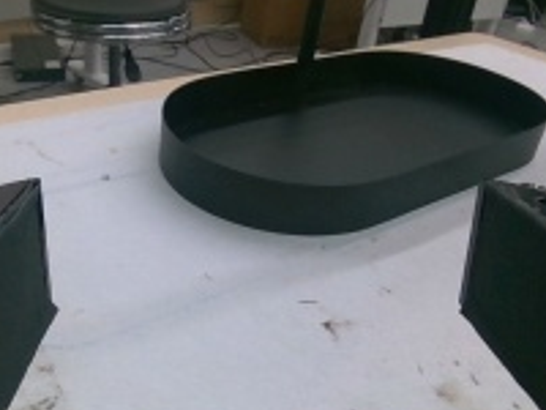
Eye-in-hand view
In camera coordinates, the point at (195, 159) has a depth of 0.316 m.
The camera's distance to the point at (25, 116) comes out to 0.395 m.
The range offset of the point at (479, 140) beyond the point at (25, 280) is 0.371 m.
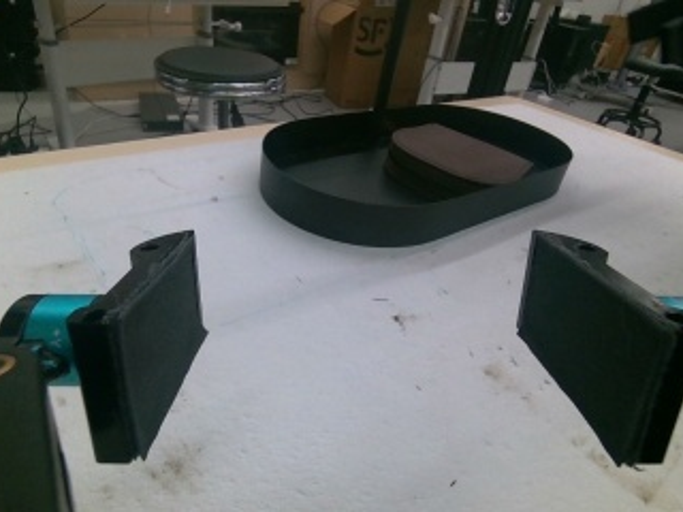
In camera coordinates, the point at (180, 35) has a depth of 1.910 m.
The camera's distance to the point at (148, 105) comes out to 2.042 m.
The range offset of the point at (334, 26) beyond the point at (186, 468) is 2.426 m.
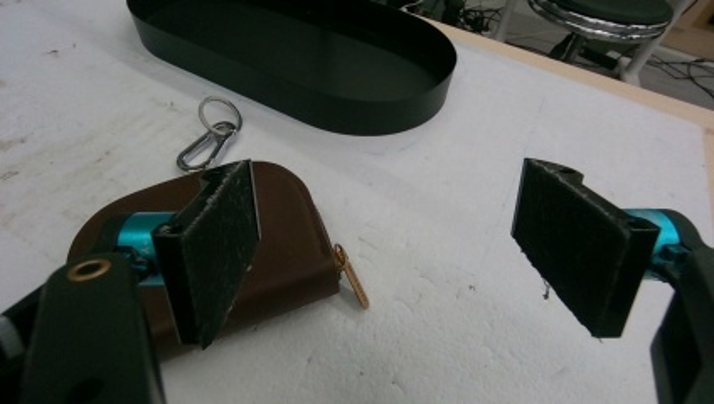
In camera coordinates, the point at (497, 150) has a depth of 0.265 m.
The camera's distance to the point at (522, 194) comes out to 0.108 m.
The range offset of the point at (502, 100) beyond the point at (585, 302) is 0.226 m.
